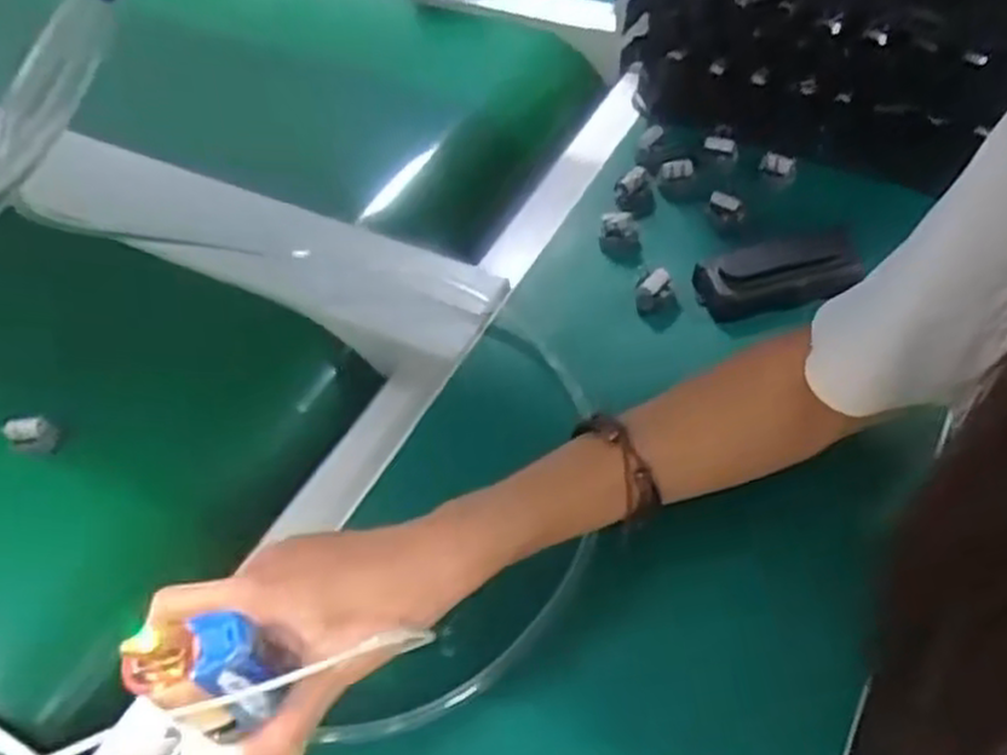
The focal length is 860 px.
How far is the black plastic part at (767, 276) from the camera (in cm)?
58.3
